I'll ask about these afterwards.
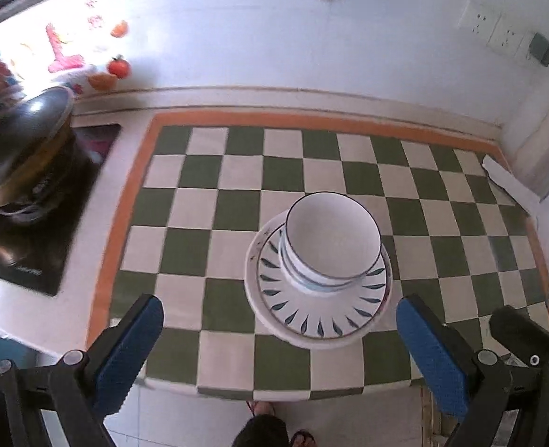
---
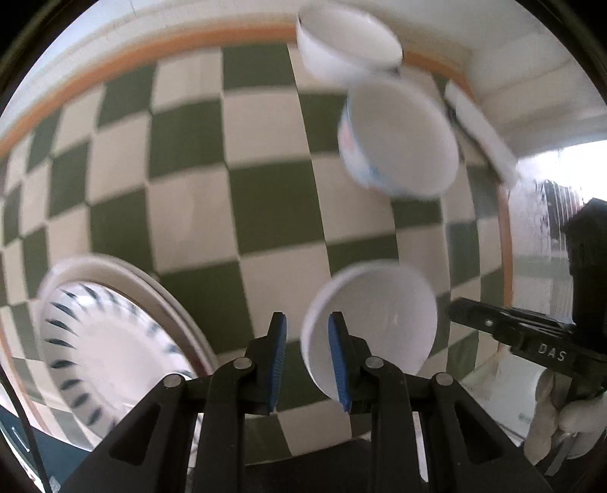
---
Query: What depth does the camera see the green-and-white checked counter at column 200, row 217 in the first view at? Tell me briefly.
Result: Roughly 0.464 meters from the viewpoint.
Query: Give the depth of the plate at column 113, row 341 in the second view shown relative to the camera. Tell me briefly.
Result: About 0.142 meters.
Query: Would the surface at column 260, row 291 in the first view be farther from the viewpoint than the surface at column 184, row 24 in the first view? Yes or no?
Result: No
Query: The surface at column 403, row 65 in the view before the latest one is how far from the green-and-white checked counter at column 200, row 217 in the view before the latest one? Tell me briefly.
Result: I'd say 0.509 meters.
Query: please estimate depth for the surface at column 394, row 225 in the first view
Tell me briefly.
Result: About 0.476 meters from the camera.
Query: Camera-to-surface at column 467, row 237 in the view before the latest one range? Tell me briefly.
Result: It's roughly 0.472 meters from the lens.
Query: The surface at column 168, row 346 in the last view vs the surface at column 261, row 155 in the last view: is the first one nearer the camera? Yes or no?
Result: Yes
